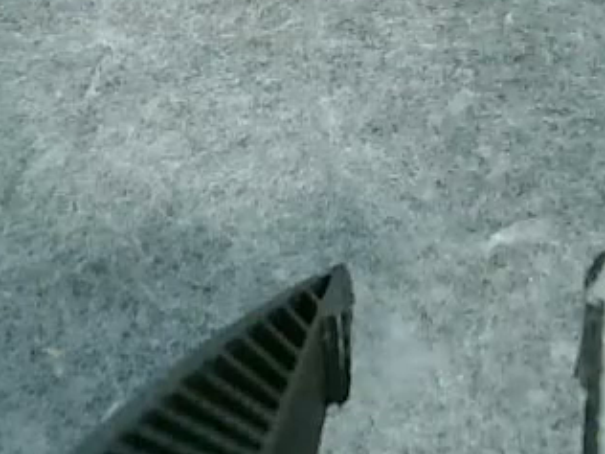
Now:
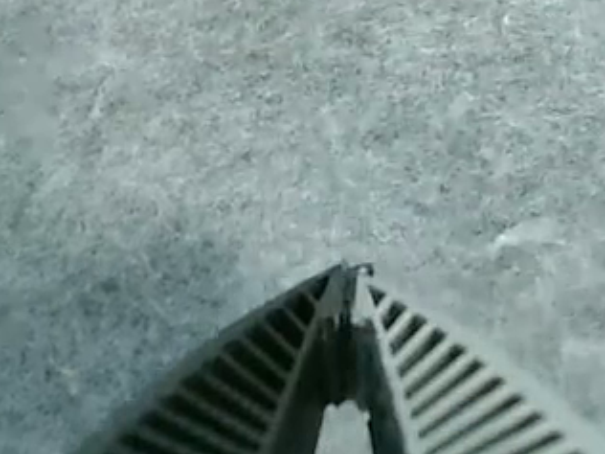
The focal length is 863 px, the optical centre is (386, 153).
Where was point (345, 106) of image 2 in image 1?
[344, 97]
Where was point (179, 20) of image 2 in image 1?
[179, 2]
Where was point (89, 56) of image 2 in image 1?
[87, 34]
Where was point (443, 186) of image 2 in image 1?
[439, 182]
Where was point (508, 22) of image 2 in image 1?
[511, 20]
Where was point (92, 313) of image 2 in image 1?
[81, 294]
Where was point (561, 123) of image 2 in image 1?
[560, 125]
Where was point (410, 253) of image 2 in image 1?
[404, 248]
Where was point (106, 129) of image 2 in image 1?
[101, 108]
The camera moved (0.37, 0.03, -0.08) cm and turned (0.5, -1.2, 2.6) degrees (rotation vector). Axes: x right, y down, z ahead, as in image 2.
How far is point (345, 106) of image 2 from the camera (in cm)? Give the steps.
In image 1: (344, 97)
Lens distortion: small
Without the rotation = (344, 97) rotated by (-0.5, 1.2, -2.6) degrees = (360, 106)
Disparity in x = 360 - 345 = 15 px
Pixels from centre = 360 - 386 = -26 px
Depth = (focal length * move right - pixels from centre * move ahead) / disparity = (863 * 0.37 - (-26) * (-0.08)) / 15 = (319.31 - 2.08) / 15 = 317.23 / 15 = 21.1 cm
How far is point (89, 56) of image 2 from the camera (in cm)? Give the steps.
In image 1: (87, 34)
Lens distortion: small
Without the rotation = (87, 34) rotated by (-0.5, 1.2, -2.6) degrees = (103, 56)
Disparity in x = 103 - 89 = 14 px
Pixels from centre = 103 - 386 = -283 px
Depth = (focal length * move right - pixels from centre * move ahead) / disparity = (863 * 0.37 - (-283) * (-0.08)) / 14 = (319.31 - 22.64) / 14 = 296.67 / 14 = 21.2 cm
